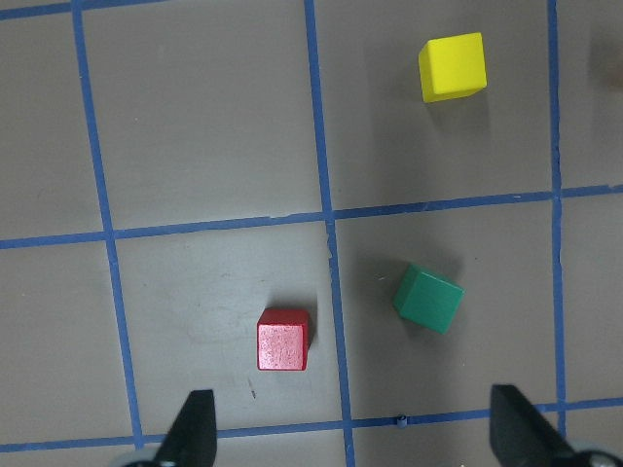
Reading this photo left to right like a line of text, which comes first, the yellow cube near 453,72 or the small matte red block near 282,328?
The small matte red block
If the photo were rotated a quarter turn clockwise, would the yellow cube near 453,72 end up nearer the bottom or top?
Bottom
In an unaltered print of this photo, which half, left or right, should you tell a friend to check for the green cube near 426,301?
Right
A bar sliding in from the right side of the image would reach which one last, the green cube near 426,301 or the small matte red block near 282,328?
The small matte red block
